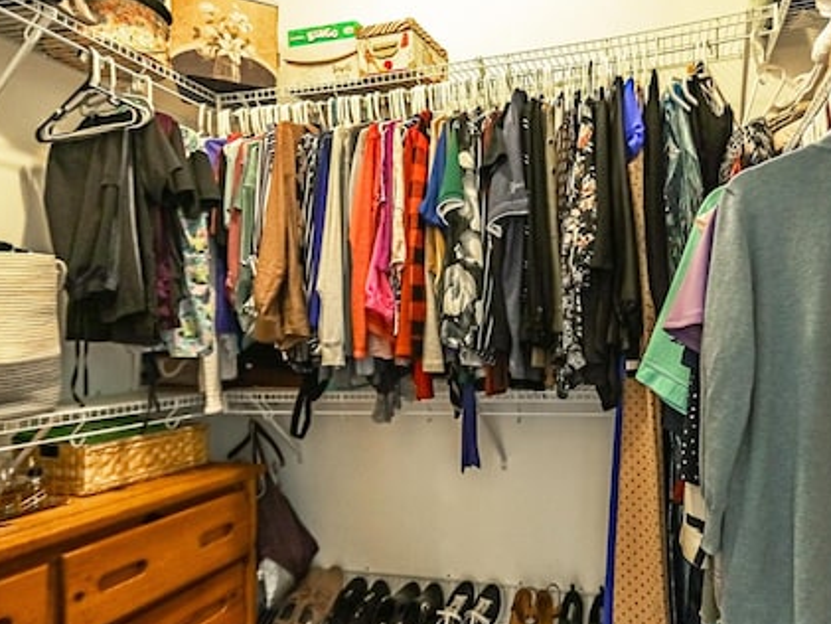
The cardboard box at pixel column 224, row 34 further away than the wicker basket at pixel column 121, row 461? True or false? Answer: True.
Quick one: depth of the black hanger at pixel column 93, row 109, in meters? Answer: Roughly 1.690 meters.
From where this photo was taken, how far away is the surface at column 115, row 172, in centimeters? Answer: Roughly 160.4 centimeters.
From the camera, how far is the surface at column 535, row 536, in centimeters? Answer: Roughly 210.2 centimeters.
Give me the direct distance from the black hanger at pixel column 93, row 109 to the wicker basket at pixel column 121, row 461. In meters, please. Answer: Roughly 0.886 meters.
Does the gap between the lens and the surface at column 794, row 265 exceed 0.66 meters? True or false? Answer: True.
